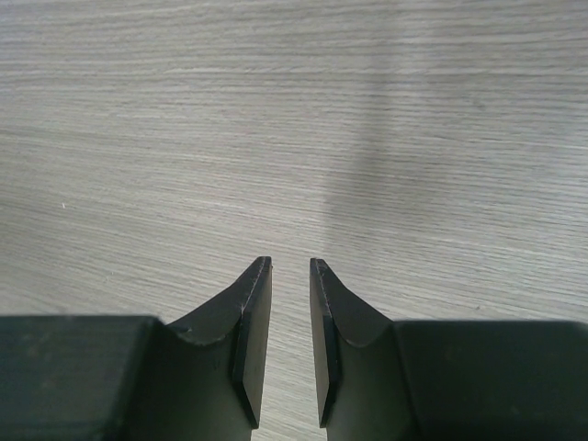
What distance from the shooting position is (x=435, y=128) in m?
0.181

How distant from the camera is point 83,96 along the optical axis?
0.844 ft

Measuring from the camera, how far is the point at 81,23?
0.795ft

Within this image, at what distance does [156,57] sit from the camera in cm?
22.8

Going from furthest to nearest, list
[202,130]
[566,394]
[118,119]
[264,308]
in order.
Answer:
[118,119] > [202,130] > [264,308] > [566,394]

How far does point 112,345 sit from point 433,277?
0.191 m

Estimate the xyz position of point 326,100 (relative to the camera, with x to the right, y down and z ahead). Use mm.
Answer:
(17, -65, 197)

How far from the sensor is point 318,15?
187mm

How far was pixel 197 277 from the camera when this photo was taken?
260 millimetres

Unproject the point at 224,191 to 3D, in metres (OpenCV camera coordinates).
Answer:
(-0.046, -0.019, 0.234)

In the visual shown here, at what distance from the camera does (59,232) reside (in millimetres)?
302

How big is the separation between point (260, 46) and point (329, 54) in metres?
0.041

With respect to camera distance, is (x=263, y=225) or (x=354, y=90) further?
(x=263, y=225)

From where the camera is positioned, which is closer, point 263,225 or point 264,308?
point 264,308

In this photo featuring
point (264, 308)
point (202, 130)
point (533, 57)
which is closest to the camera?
point (264, 308)

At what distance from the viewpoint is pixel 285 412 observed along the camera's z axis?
0.855ft

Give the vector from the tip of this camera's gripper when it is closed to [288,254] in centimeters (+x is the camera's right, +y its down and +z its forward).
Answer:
(-0.2, 0.4, 7.9)

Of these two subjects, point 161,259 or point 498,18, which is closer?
point 498,18

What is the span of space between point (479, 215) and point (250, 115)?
139mm

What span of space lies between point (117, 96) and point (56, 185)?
3.95 inches

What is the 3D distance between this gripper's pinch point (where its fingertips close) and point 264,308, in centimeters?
3.4

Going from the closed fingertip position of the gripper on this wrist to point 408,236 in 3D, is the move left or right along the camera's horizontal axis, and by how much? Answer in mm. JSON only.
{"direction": "right", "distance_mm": 65}

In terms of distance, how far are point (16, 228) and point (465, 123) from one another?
0.371 meters

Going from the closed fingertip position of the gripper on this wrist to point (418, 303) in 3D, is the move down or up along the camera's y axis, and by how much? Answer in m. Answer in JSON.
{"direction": "down", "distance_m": 0.030}

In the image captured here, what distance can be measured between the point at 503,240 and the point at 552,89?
0.240 feet

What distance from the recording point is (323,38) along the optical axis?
0.621 feet

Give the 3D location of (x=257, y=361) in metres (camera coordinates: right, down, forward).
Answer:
(-0.011, 0.041, 0.103)
